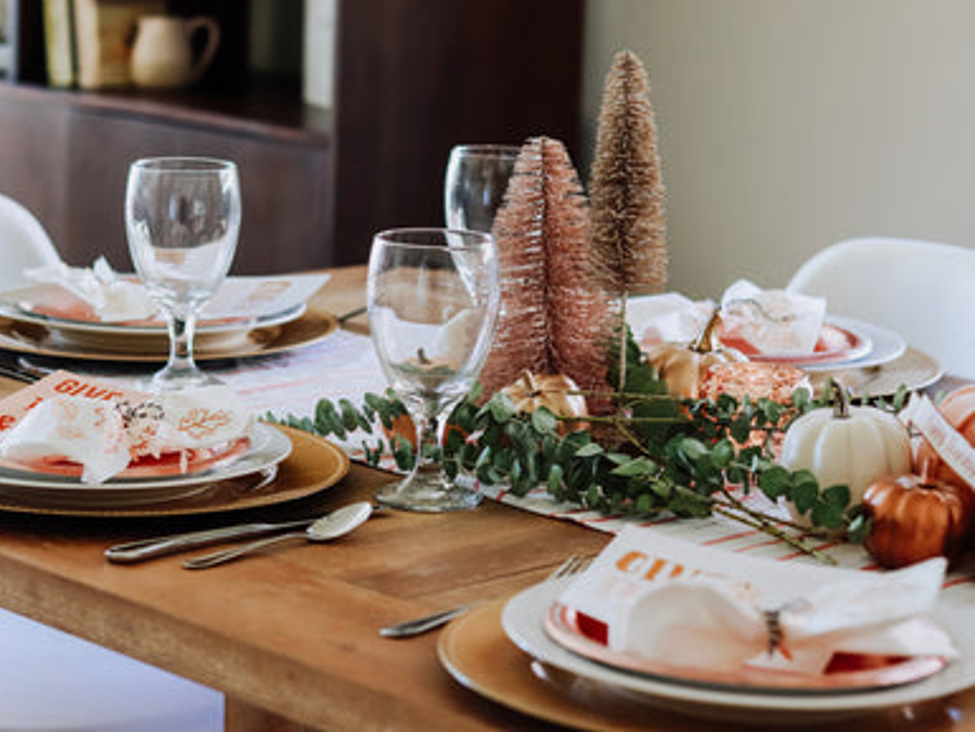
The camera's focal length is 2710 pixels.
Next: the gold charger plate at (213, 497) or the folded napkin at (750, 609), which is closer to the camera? The folded napkin
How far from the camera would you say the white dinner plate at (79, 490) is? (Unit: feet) 5.9 ft
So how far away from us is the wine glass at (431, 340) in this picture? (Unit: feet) 6.0 ft
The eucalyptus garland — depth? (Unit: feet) 6.0 ft
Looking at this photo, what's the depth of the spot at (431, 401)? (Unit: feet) 6.1 ft
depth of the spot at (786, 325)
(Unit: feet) 7.5 ft
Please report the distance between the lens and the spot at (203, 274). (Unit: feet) 7.0 ft
